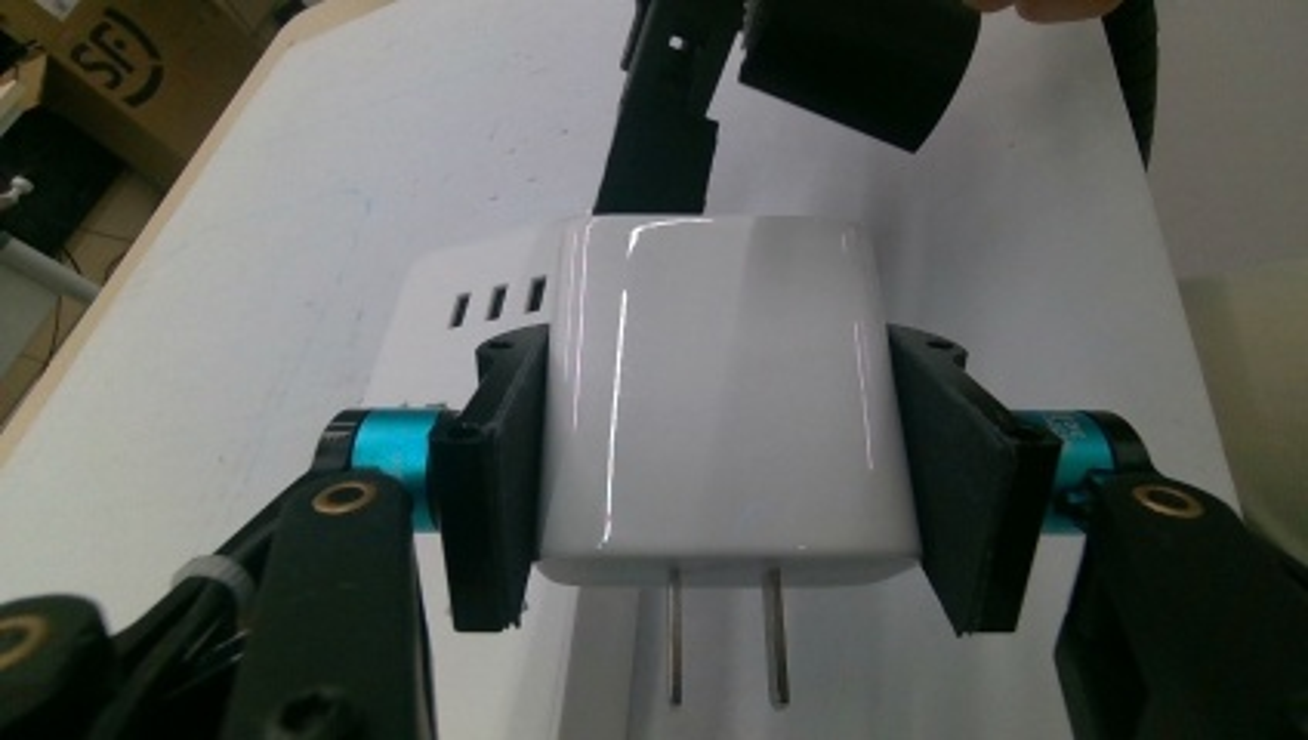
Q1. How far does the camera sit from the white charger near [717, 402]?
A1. 3.1 inches

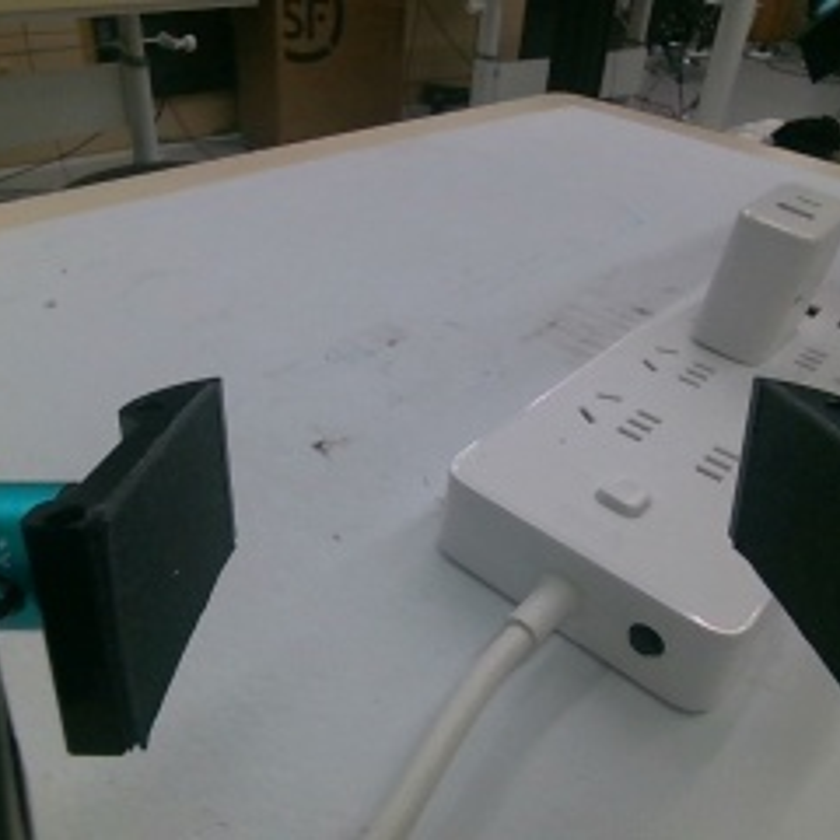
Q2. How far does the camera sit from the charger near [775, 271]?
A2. 9.8 inches

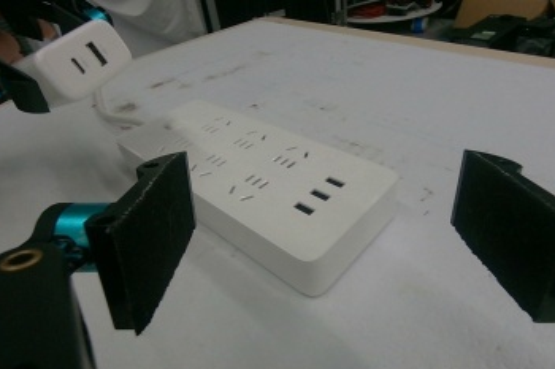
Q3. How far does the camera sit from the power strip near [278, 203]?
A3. 7.7 inches

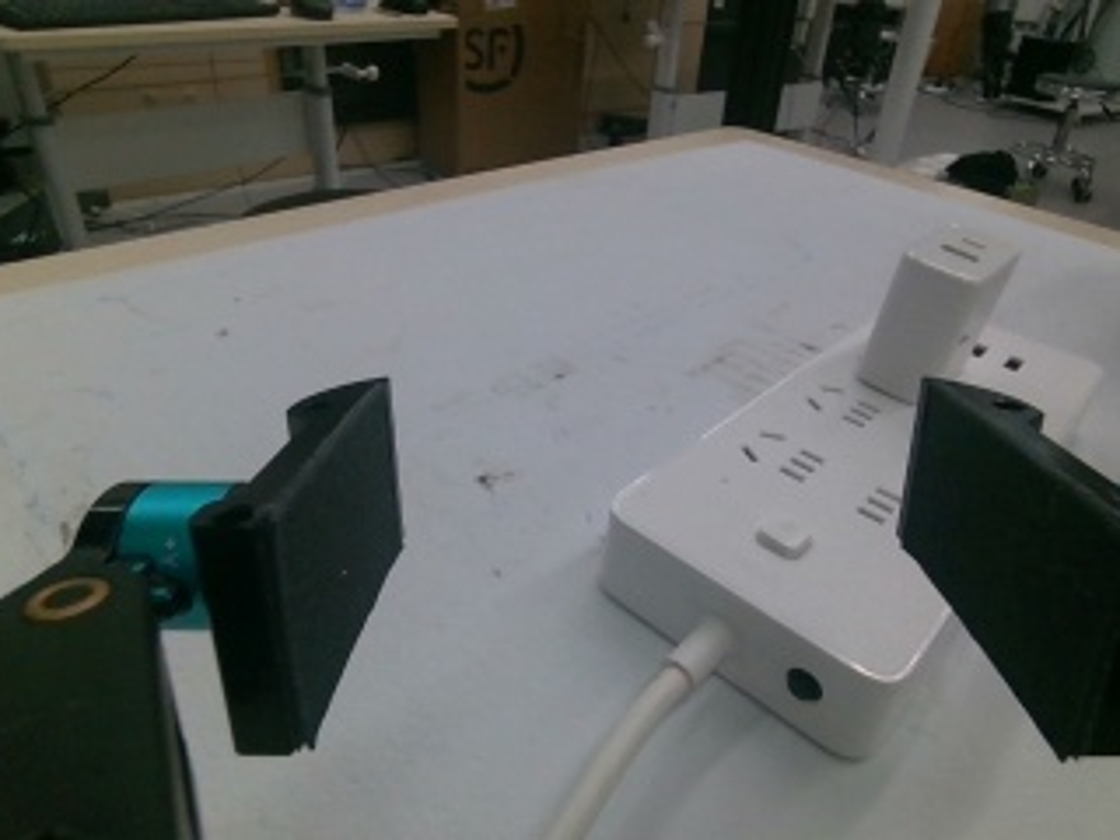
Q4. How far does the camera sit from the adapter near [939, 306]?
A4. 9.8 inches

